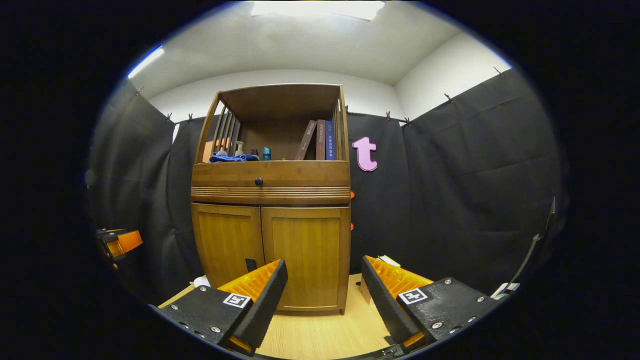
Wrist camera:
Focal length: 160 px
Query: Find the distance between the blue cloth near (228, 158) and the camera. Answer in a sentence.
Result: I'd say 21.4 inches.
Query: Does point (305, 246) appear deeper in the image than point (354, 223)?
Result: No.
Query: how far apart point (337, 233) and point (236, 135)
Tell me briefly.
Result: roughly 33.9 inches
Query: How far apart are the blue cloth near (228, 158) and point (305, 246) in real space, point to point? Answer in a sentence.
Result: I get 18.6 inches.
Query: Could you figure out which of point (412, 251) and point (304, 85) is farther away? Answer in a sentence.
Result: I think point (412, 251).
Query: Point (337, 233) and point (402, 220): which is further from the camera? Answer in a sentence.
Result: Point (402, 220) lies farther out.
